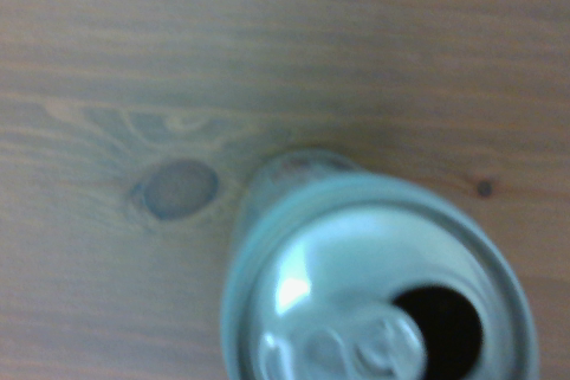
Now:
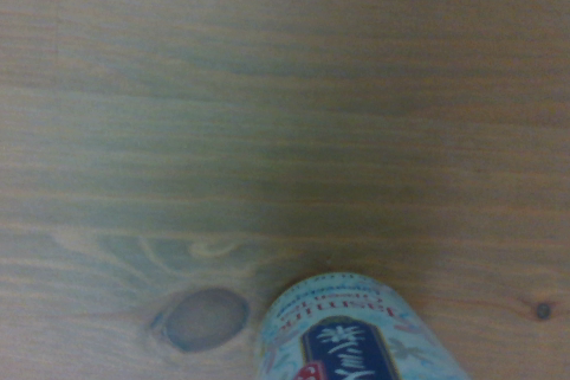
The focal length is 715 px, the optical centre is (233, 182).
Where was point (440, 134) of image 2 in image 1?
[390, 20]
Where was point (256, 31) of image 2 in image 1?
out of view
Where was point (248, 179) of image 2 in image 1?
[218, 59]
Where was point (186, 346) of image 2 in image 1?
[160, 211]
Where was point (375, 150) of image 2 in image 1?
[332, 35]
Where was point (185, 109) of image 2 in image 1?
out of view
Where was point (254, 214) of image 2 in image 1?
[223, 92]
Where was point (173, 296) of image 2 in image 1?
[149, 165]
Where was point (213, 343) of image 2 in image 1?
[185, 209]
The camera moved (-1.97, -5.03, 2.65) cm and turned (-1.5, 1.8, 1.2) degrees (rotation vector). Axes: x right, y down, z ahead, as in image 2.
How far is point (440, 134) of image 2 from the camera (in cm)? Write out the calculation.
In image 1: (390, 20)
Lens distortion: small
With the camera's turn undone = (390, 20) rotated by (1.5, -1.8, -1.2) degrees = (364, -2)
Parallax in y = -2 - 134 = -136 px
Pixels from centre = -2 - 182 = -184 px
Depth = (focal length · move down - pixels from centre · move ahead) / parallax = (715 · (-5.03) - (-184) · 2.65) / (-136) = (-3596.45 - (-487.6)) / (-136) = -3108.85 / (-136) = 22.9 cm
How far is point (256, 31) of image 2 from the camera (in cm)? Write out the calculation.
In image 1: out of view, so can't triangulate
Depth by eye ≈ 22.5 cm
